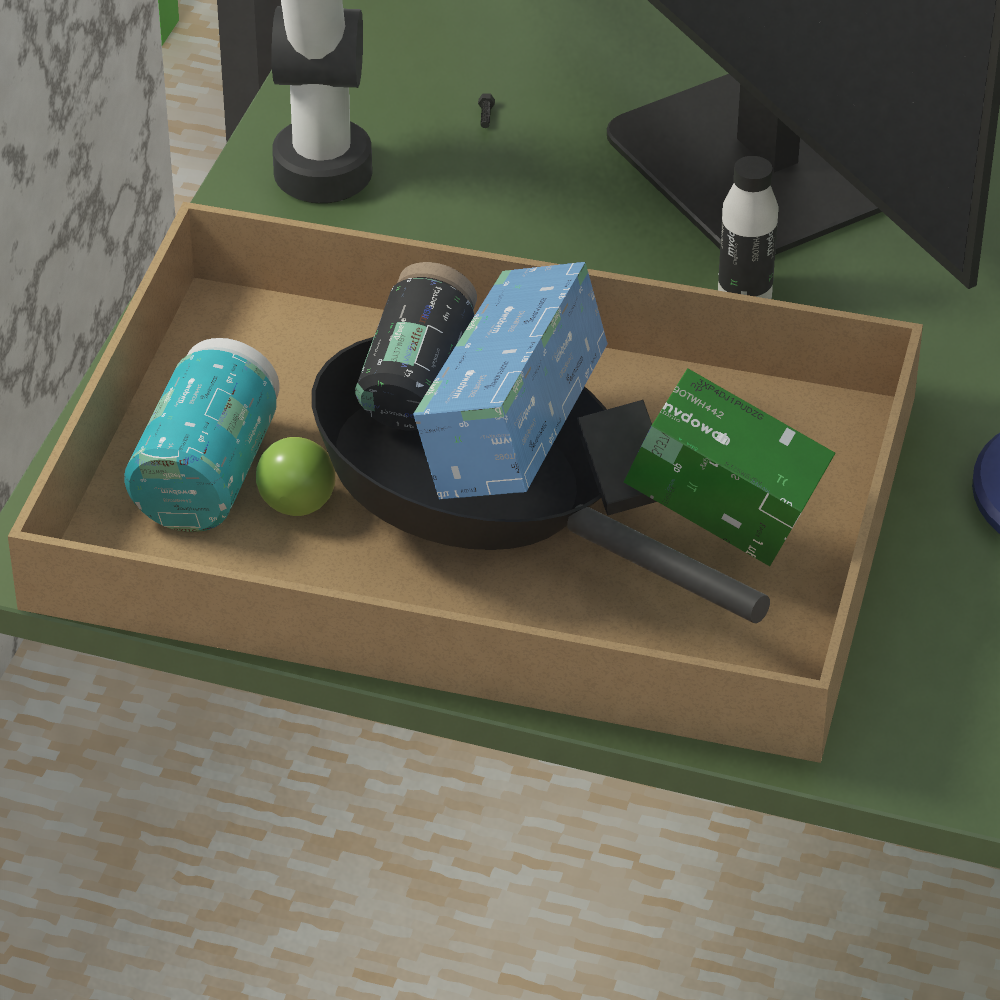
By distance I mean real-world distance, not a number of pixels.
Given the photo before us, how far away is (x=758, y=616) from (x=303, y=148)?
66.6 cm

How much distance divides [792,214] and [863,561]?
0.47 m

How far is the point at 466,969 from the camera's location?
3.34 m

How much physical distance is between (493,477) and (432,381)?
132 millimetres

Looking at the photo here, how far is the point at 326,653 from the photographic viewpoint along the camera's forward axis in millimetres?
2454

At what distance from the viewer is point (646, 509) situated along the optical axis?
258.2cm

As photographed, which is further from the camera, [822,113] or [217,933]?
[217,933]

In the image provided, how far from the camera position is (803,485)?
243.6 cm

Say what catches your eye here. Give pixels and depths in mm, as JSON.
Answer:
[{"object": "jar", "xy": [203, 436], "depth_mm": 2522}, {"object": "box", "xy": [511, 381], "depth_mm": 2439}]

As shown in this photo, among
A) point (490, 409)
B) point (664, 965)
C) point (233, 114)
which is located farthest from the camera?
point (233, 114)

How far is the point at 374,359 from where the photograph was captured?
2.55 metres

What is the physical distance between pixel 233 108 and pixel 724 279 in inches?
60.97

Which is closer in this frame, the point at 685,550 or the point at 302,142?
the point at 685,550

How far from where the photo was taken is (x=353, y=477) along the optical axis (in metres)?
2.49

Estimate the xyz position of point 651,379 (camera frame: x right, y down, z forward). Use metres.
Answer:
(0.120, -0.095, 2.691)

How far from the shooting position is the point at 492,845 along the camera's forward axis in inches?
136.07

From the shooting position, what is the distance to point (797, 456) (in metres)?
2.45

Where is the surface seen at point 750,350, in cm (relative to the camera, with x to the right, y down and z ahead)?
(19.7, -11.8, 268.2)
